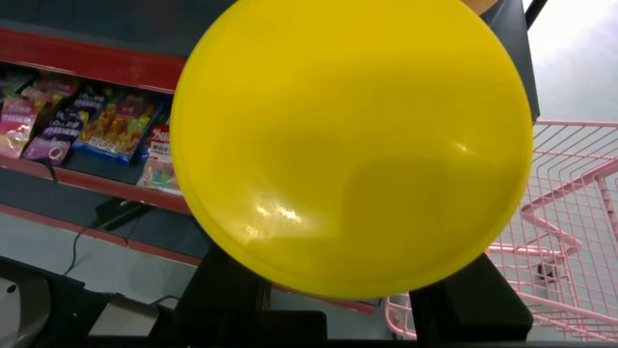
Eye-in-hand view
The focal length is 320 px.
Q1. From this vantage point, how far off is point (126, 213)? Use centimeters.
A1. That's 115.9 centimeters.

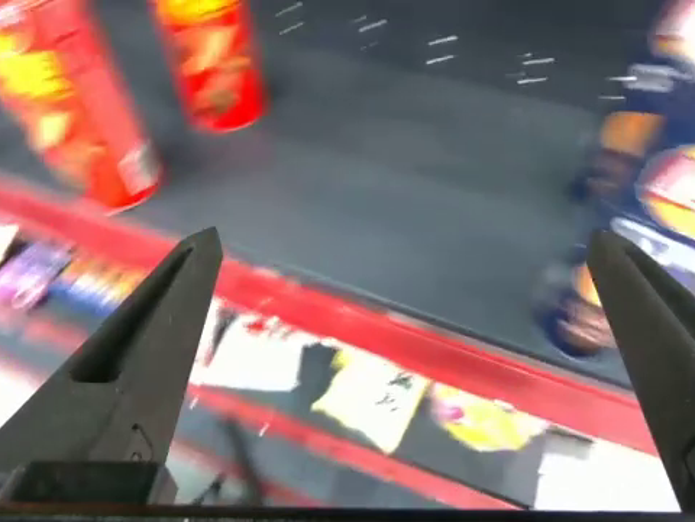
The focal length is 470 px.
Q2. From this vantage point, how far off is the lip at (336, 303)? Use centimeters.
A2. That's 34.3 centimeters.

